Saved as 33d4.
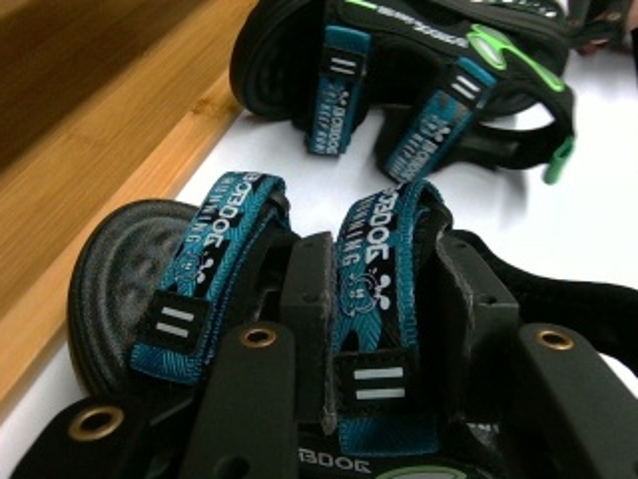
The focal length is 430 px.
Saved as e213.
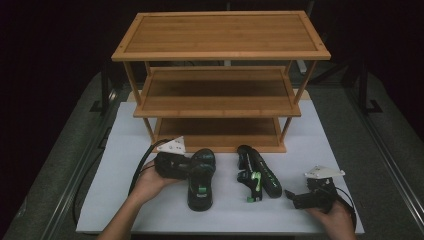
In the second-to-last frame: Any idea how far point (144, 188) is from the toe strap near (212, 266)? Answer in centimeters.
12.2 centimeters
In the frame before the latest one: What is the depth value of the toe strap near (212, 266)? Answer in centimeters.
9.9 centimeters
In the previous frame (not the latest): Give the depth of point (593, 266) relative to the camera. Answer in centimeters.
21.3 centimeters
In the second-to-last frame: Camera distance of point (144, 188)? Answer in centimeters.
20.4 centimeters
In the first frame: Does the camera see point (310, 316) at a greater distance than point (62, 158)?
no
